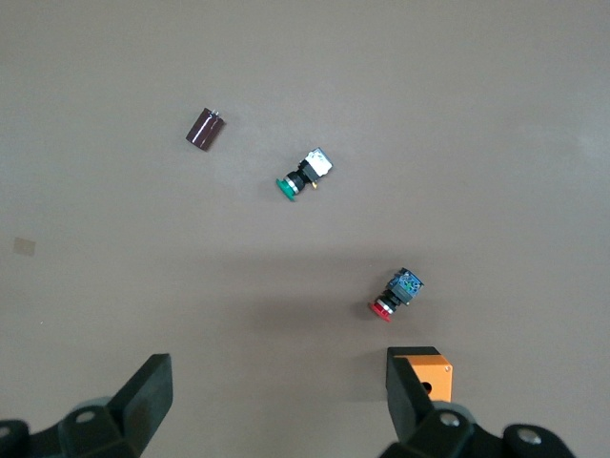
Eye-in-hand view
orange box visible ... yes
